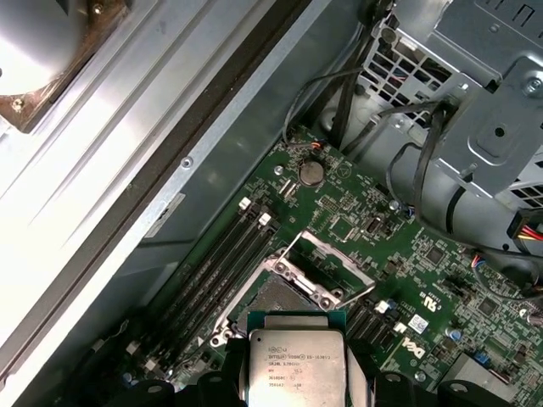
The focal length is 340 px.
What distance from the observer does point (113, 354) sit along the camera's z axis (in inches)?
11.08

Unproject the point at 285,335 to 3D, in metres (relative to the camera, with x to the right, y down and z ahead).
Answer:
(0.006, 0.055, 0.145)

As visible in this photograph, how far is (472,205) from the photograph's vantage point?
28.7cm

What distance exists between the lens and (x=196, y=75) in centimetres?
32.1

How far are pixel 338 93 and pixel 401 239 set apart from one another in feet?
0.463

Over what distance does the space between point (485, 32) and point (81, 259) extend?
0.258 m

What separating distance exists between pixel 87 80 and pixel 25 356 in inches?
10.85

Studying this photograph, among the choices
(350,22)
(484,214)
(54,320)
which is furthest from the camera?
(484,214)

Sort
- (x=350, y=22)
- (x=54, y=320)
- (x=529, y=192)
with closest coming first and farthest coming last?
(x=54, y=320) < (x=350, y=22) < (x=529, y=192)

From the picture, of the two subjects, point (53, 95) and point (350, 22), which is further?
point (53, 95)

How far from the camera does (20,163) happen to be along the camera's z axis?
0.320 m

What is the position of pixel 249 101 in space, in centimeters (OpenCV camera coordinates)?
(-0.9, -4.5, 14.0)

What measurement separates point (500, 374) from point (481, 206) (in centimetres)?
13.6

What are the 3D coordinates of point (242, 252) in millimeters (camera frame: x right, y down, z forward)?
(-24, 37, 280)

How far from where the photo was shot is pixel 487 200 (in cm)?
28.8

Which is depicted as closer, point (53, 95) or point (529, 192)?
point (529, 192)

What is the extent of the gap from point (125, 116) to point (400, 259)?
11.11 inches

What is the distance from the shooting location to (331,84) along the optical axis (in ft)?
0.998

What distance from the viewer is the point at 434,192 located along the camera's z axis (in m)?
0.288

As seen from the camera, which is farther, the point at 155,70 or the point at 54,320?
the point at 155,70

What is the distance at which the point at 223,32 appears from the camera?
0.323m

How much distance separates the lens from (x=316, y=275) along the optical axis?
280 mm

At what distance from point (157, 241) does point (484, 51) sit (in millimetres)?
230
